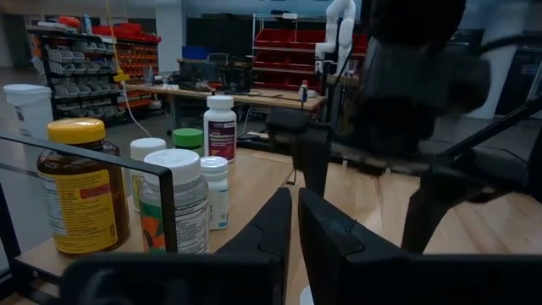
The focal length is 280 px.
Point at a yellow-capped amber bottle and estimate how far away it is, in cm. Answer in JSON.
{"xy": [81, 180], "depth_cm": 25.9}
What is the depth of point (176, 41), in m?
4.40
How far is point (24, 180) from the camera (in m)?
0.30
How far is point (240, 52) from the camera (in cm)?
422.7
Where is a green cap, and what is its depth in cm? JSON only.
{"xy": [187, 135], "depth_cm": 40.4}
